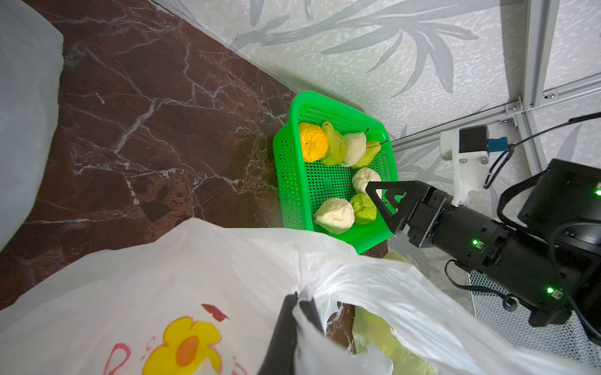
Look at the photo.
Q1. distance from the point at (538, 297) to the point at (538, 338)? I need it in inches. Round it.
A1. 17 inches.

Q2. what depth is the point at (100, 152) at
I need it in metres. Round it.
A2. 0.22 metres.

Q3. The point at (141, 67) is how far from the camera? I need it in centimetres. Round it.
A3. 26 centimetres.

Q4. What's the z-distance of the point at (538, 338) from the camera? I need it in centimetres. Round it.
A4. 44 centimetres.

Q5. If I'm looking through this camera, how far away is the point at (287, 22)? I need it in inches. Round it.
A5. 14 inches.

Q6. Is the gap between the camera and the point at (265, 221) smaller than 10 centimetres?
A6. No.

